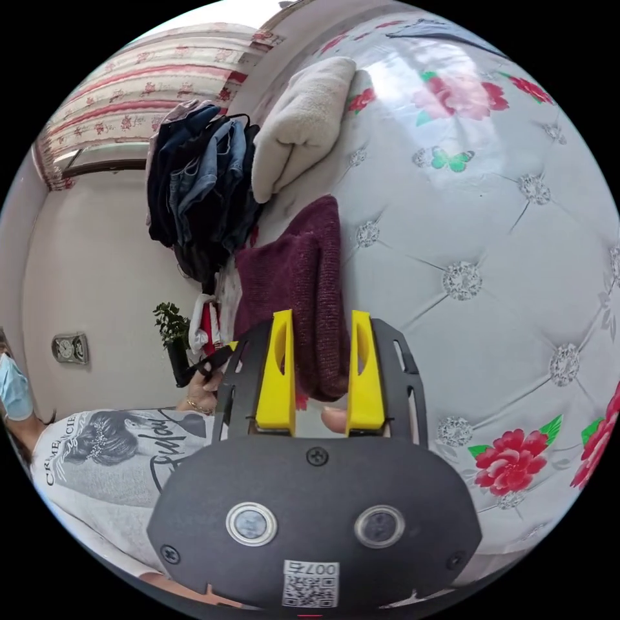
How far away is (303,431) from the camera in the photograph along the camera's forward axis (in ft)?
1.060

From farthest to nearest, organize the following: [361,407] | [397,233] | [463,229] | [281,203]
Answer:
[281,203], [397,233], [463,229], [361,407]

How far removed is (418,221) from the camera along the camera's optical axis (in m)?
0.164

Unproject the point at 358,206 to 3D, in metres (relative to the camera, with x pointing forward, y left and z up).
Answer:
(0.231, -0.070, 0.157)

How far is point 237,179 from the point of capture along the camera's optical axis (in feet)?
1.262

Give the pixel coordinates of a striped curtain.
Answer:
(129,84)

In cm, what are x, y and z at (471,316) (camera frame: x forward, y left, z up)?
(12.6, -14.6, -0.1)

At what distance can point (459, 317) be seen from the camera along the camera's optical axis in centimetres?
13.5

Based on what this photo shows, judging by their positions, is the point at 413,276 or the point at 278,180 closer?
the point at 413,276

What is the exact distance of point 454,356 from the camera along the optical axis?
13.7 cm

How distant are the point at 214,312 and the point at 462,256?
48.13 inches

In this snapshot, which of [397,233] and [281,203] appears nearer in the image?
[397,233]

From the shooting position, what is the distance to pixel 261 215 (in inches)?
21.25

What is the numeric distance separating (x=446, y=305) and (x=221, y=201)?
0.573 m

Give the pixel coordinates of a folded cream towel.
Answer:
[303, 123]

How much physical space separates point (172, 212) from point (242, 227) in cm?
26.2

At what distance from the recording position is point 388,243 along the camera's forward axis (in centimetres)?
19.6

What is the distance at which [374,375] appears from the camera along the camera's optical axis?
0.074 m

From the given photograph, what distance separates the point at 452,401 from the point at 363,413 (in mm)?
148
